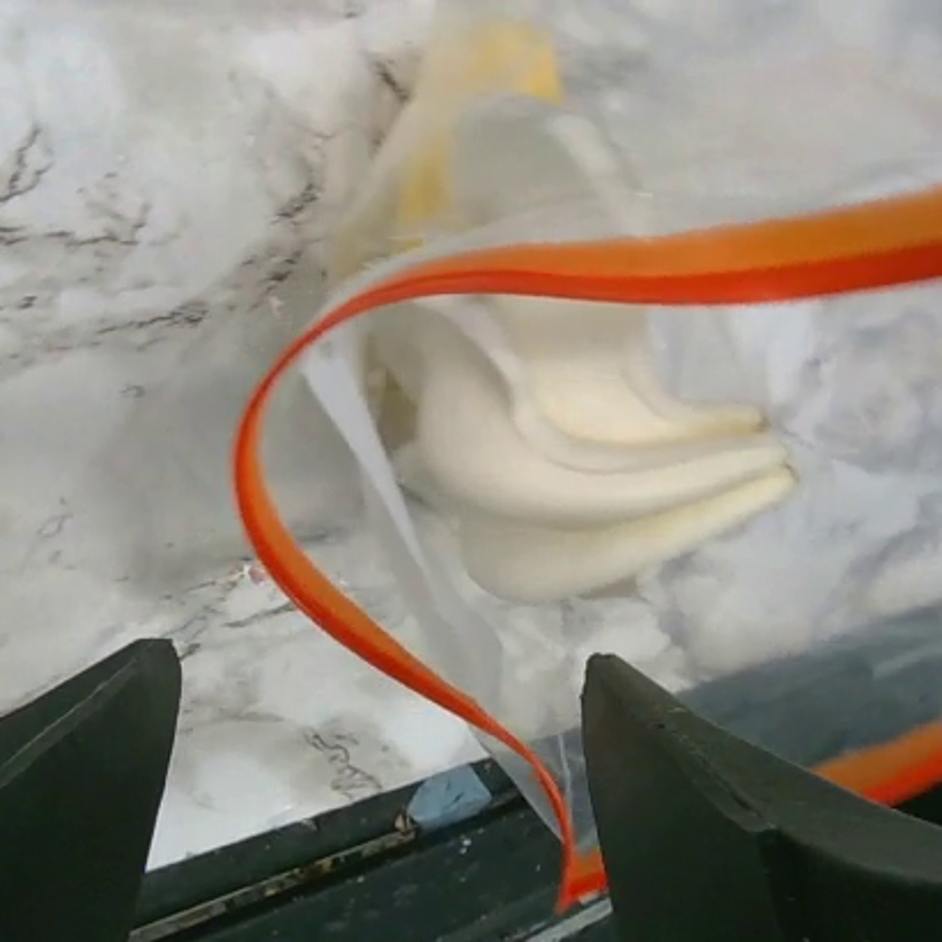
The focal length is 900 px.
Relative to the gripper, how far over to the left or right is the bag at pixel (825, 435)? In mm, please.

It's 214 millimeters right.

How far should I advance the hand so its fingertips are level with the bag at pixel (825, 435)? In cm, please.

25.5 centimeters.

